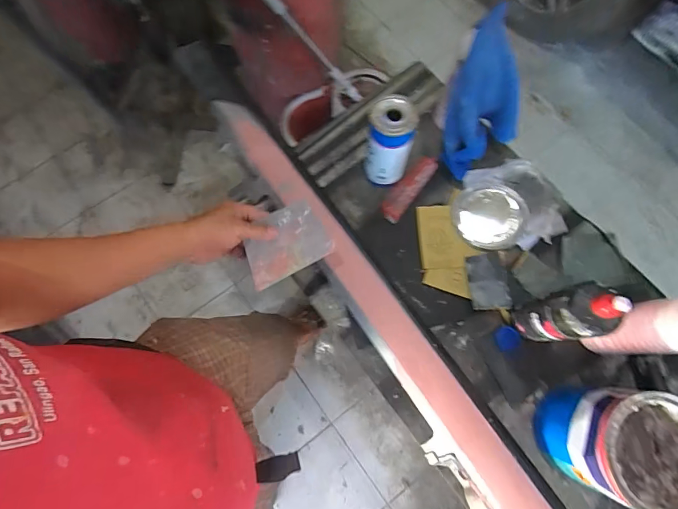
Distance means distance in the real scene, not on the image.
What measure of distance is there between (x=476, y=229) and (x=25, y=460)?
788mm

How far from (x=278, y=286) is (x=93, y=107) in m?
1.131

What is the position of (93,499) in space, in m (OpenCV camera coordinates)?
(-0.150, 0.150, 0.229)

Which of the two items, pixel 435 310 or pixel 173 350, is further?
pixel 435 310

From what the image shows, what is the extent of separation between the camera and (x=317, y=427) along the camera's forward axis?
4.130ft

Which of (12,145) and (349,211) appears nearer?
(349,211)

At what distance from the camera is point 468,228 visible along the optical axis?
813 millimetres

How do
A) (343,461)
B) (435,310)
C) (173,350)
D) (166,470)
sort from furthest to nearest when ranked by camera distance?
1. (343,461)
2. (435,310)
3. (173,350)
4. (166,470)

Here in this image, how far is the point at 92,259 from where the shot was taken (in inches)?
16.44

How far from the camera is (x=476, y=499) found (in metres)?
0.649

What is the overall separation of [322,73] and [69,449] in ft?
4.218

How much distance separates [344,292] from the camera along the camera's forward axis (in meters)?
0.750

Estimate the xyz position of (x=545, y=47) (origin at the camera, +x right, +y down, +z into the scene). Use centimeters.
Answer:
(100.3, -100.3, 181.4)

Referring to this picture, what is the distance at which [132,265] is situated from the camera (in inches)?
17.72

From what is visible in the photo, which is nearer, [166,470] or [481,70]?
[166,470]

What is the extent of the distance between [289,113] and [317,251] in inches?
39.24

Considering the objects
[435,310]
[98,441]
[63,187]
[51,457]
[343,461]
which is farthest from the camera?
[63,187]

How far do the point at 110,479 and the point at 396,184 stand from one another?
27.65 inches

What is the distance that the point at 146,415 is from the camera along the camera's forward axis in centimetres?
29.6

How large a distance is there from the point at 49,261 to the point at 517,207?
819 millimetres

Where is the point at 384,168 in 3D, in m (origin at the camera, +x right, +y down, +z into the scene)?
(0.093, -0.174, 0.759)

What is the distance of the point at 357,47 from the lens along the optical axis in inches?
70.98

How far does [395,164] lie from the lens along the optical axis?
0.742 meters
